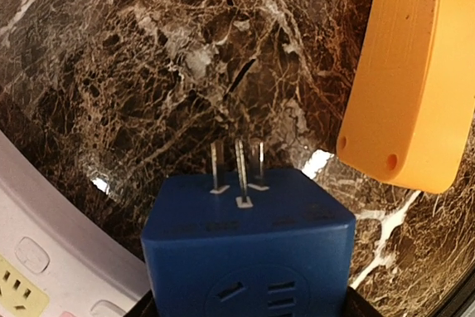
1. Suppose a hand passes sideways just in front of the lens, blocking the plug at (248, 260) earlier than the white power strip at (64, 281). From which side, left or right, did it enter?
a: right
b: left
a
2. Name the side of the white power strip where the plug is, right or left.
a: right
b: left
a
